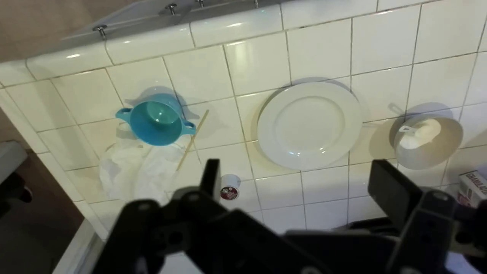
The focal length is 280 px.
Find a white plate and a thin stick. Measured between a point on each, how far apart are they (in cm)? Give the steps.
White plate: pixel (310, 125), depth: about 58.1 cm
Thin stick: pixel (192, 141), depth: about 61.2 cm
Offset in the image plane: about 25.4 cm
Depth offset = 61.2 - 58.1 = 3.1 cm
Total distance = sqrt(offset in the image plane^2 + depth offset^2) = sqrt(25.4^2 + 3.1^2) = 25.6 cm
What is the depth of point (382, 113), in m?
0.577
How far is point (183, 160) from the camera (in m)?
0.649
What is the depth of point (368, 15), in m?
0.470
